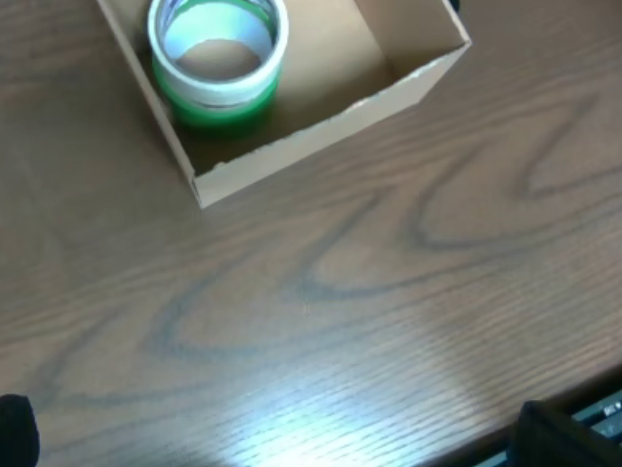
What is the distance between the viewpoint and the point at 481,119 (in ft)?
1.401

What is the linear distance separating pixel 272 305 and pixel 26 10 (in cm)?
29.8

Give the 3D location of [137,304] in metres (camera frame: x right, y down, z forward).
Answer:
(-0.128, 0.052, 0.369)

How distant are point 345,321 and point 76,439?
0.693 feet

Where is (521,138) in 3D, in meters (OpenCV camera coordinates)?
(0.168, -0.076, 0.430)

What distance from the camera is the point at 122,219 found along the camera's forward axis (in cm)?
37.6

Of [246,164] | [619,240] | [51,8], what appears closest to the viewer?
[246,164]

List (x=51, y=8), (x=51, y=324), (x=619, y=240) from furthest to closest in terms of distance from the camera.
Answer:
1. (x=619, y=240)
2. (x=51, y=8)
3. (x=51, y=324)

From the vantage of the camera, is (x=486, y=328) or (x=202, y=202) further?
(x=486, y=328)

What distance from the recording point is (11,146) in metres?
0.371

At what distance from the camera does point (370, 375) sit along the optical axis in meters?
0.387

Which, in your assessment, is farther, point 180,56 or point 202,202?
point 180,56

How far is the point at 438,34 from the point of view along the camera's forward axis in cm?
34.7

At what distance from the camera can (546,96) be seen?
0.438 m

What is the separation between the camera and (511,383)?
40.1 centimetres

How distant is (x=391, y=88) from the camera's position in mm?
325

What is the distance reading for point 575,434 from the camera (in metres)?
0.080

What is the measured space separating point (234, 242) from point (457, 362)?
19.2cm

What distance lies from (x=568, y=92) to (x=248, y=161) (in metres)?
0.292

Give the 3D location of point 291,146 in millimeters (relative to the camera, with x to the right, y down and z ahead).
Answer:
(-13, -55, 331)

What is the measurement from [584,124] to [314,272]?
0.255 metres

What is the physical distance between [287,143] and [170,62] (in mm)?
90
